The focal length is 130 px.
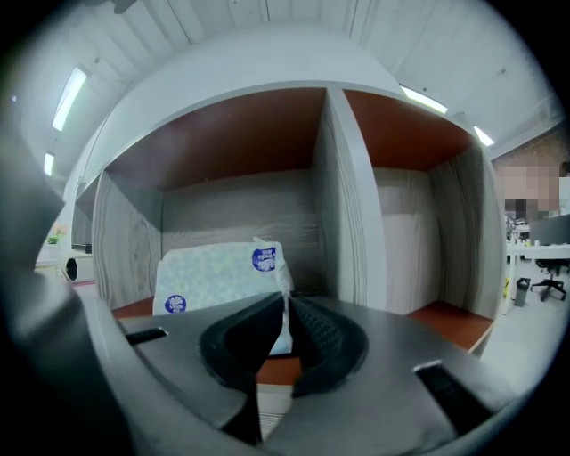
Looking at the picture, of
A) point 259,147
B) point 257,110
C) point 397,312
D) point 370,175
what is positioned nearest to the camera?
point 370,175

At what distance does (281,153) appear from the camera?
167 millimetres

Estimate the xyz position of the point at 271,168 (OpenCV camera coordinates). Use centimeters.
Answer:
(-2.3, -8.9, 20.4)

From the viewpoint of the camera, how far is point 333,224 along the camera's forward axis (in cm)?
12.3

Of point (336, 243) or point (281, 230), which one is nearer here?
point (336, 243)

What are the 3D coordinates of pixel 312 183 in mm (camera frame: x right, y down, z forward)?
(41, -64, 204)

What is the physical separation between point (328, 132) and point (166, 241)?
1.035 feet

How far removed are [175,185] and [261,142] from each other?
0.195 m

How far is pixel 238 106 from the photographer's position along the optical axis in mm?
90

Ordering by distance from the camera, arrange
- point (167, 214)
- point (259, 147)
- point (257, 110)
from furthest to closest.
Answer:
point (167, 214) > point (259, 147) > point (257, 110)

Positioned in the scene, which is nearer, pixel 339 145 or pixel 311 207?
pixel 339 145

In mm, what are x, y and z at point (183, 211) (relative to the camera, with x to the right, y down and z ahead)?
(-194, -25, 216)

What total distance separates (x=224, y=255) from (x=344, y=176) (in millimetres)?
125

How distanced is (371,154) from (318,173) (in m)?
0.097

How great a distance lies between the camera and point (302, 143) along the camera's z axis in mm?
148

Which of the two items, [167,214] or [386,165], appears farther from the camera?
[167,214]

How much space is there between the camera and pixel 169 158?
13.6 centimetres

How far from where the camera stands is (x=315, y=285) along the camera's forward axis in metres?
0.189

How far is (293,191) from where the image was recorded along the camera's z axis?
20.7 cm

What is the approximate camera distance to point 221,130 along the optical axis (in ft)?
0.373

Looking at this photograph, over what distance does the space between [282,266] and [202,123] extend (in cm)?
15.9

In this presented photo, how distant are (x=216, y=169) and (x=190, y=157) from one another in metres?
0.047

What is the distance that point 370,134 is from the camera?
4.93 inches
